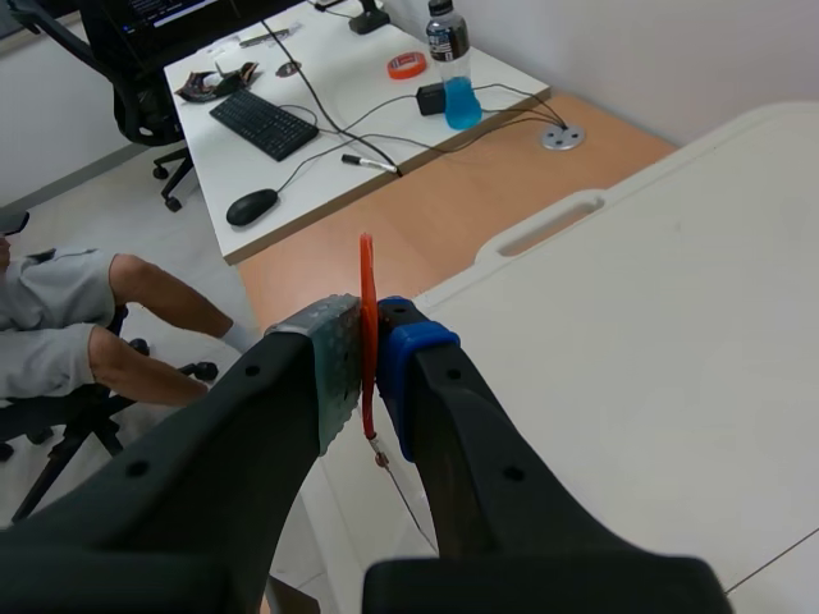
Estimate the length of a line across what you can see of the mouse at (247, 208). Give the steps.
Actual size ~ 10.5 cm
Opposite edges: (229, 221), (276, 190)
Apparent size = sqrt((276 - 229)**2 + (221 - 190)**2) = 56 px
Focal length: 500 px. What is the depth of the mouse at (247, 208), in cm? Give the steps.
Depth = focal length * actual size / apparent size = 500 * 10.5 / 56 = 93.8 cm
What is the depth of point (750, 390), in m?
0.309
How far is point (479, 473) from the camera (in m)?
0.065
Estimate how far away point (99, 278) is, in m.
1.115
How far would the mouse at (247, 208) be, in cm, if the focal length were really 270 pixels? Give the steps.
Depth = focal length * actual size / apparent size = 270 * 10.5 / 56 = 50.6 cm
